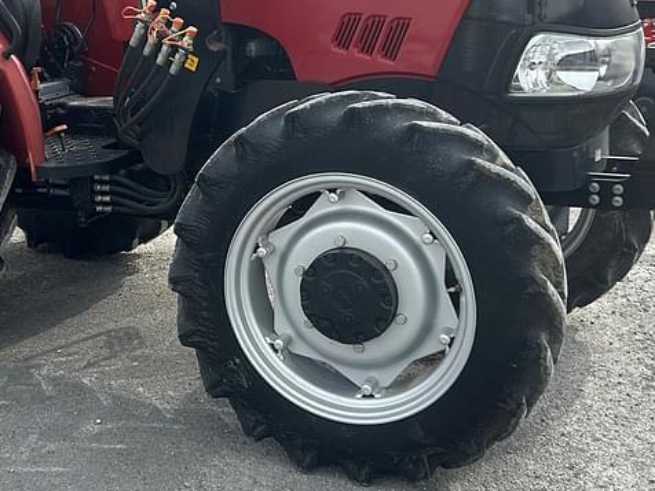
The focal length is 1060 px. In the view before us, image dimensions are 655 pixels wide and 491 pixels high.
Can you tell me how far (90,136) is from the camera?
3.81m

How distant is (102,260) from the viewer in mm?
4668

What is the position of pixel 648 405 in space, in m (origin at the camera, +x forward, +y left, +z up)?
(3.44, -0.96, -0.48)

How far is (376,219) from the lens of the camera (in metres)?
2.78

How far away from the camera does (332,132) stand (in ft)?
8.84

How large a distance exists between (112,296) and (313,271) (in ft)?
5.35

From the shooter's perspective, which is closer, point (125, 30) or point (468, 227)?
point (468, 227)

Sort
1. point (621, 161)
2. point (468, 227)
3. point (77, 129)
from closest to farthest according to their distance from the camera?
1. point (468, 227)
2. point (621, 161)
3. point (77, 129)

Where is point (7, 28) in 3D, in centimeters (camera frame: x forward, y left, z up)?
(352, 110, 75)

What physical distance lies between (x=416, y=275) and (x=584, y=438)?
0.81 m

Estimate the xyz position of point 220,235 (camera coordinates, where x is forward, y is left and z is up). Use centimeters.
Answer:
(281, 28, 3)

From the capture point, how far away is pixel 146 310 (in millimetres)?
4065

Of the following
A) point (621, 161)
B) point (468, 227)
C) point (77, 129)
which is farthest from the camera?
point (77, 129)

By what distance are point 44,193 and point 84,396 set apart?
812 millimetres

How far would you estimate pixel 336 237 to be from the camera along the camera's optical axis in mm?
2797

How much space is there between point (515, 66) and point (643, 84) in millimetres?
917

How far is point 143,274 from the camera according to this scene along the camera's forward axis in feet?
14.8

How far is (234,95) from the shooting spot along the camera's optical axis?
132 inches

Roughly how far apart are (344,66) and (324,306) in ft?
2.42

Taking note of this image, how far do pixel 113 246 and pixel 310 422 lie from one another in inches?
80.8

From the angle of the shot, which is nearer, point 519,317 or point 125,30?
point 519,317

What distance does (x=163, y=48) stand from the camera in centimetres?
324

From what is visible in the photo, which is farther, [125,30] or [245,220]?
[125,30]
